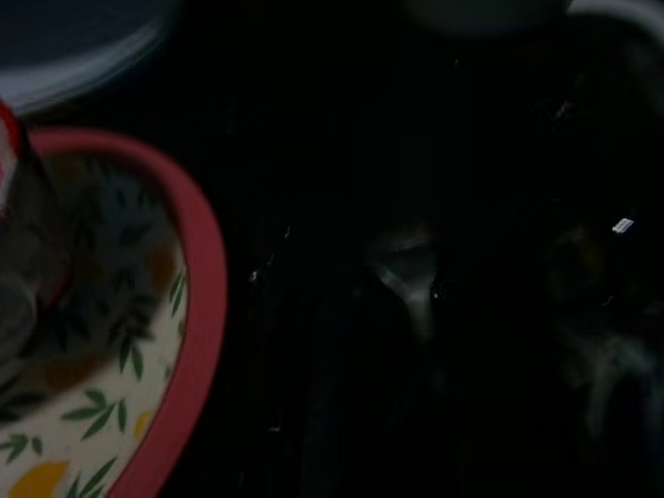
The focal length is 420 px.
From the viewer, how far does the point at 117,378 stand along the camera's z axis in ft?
0.482

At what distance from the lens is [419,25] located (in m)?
0.278

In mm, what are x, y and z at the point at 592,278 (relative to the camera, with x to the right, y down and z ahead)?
(105, 12, 172)

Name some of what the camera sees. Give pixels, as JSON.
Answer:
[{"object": "spoon", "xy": [410, 285]}]

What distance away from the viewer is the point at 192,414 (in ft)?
0.434

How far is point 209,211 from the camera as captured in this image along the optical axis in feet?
0.575

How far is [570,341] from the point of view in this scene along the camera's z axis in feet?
0.512

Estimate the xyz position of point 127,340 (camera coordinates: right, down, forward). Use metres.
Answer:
(-0.077, 0.034, 0.154)

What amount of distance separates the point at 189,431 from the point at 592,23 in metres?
0.329

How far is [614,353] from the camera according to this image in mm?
154

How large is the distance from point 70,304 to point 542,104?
0.251 metres

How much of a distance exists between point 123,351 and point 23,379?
0.115 feet

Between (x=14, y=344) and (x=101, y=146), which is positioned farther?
(x=101, y=146)

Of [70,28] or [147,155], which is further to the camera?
[70,28]

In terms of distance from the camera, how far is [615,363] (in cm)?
15.2

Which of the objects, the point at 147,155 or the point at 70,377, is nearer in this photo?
the point at 70,377

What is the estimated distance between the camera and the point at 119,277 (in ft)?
0.556

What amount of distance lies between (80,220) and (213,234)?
6.6 cm
